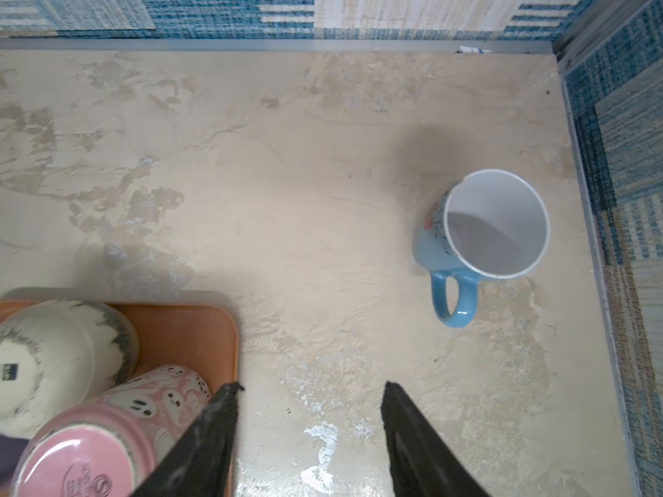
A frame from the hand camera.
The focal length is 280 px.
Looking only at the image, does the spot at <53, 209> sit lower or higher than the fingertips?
higher
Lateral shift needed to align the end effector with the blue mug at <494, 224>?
right by 17.4 centimeters
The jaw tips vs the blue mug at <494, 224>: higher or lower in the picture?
lower
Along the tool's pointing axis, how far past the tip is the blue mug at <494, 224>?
17.6 centimeters
